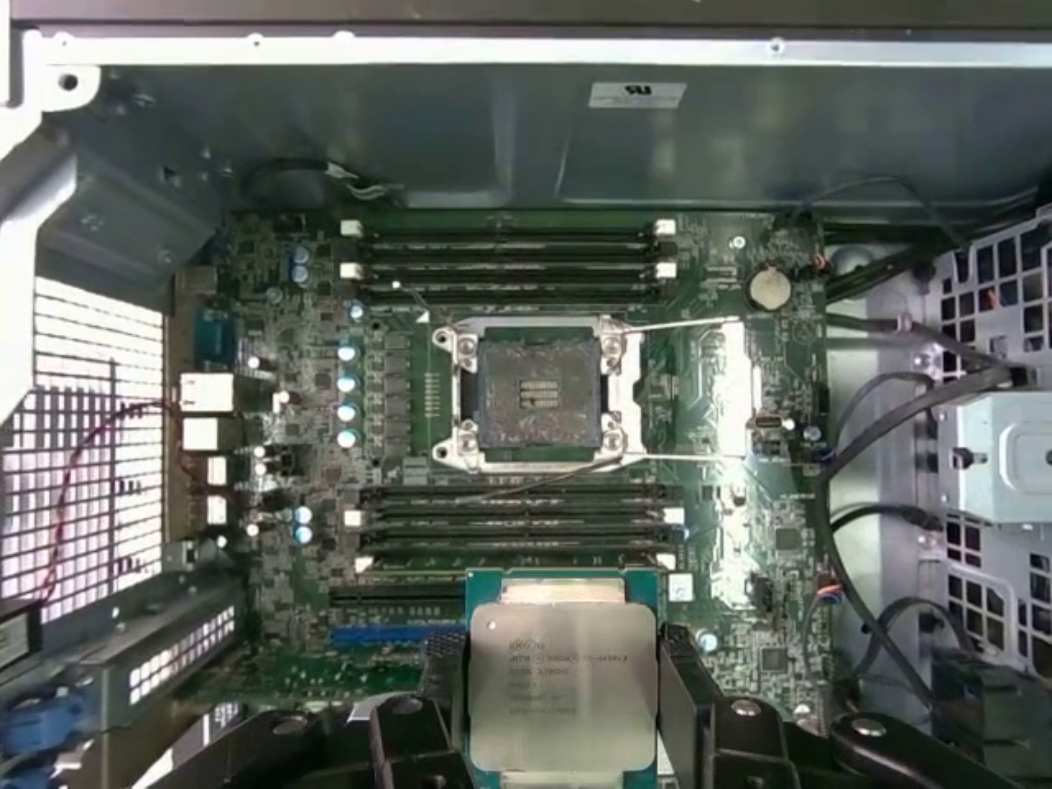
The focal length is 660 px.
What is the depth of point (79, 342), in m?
0.22
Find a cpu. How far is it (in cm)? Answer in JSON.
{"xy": [559, 681], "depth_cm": 14.9}
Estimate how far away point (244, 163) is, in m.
0.26
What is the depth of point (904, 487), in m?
0.34
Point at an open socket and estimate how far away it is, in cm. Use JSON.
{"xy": [538, 396], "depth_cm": 31.6}
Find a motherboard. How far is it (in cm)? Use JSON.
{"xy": [748, 551], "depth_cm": 31.9}
